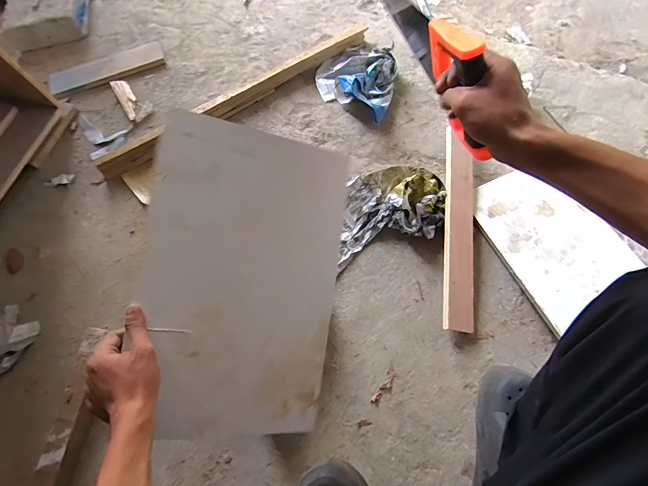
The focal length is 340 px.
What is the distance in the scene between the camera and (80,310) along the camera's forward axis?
0.714 meters

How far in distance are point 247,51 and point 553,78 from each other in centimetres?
83.6

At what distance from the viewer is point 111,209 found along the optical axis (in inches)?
31.85

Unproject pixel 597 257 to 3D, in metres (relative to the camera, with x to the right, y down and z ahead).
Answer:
(0.539, 0.029, 0.662)

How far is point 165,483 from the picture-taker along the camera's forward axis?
0.602 metres

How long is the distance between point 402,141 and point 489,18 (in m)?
0.563

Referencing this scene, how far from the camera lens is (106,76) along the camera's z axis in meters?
0.943

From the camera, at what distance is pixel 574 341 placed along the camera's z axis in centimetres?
35.3

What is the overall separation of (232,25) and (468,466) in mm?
1235

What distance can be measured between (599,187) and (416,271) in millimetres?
444

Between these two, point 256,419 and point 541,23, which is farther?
point 541,23

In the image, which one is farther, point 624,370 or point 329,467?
point 329,467

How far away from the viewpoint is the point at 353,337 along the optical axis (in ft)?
2.222

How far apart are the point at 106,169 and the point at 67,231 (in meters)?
0.173

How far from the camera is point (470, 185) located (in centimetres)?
74.3

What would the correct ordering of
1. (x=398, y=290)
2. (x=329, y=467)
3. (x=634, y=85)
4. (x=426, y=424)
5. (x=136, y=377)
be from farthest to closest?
(x=634, y=85), (x=398, y=290), (x=426, y=424), (x=329, y=467), (x=136, y=377)

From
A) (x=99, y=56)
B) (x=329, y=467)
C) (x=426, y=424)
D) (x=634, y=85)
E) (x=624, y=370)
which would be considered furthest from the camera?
(x=99, y=56)

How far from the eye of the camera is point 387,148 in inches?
32.88

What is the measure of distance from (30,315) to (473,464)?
3.047ft

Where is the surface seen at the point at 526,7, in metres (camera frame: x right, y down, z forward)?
(0.615, -0.717, 1.024)

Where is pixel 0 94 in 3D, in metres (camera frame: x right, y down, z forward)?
(-0.828, -0.379, 0.862)

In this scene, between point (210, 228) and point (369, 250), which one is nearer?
point (210, 228)

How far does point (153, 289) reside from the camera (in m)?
0.417
